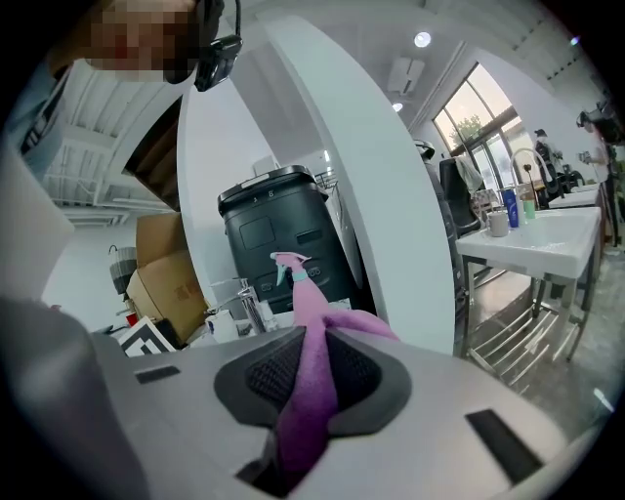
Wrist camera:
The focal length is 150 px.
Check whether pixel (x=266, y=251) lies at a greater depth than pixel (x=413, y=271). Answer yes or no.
Yes.

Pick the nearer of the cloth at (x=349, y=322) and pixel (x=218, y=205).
cloth at (x=349, y=322)

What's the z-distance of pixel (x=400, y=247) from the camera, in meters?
0.319

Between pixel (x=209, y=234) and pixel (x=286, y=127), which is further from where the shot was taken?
pixel (x=286, y=127)

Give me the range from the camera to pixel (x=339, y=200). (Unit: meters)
0.963

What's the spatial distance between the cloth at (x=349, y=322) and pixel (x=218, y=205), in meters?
0.771

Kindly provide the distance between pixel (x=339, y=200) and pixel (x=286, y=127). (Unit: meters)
3.344

